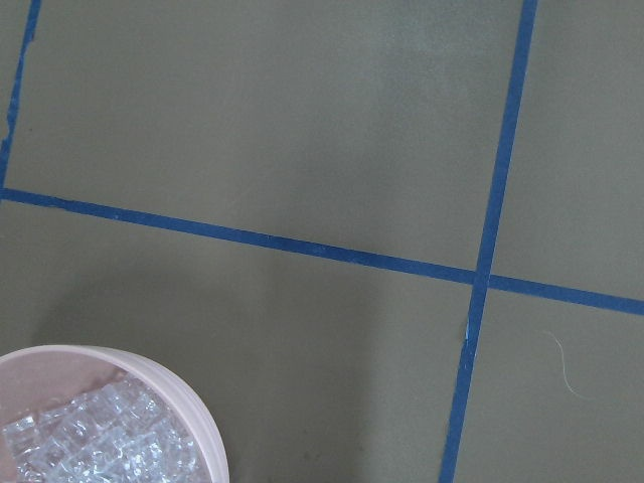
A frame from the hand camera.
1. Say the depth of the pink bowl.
Approx. 12.8 inches
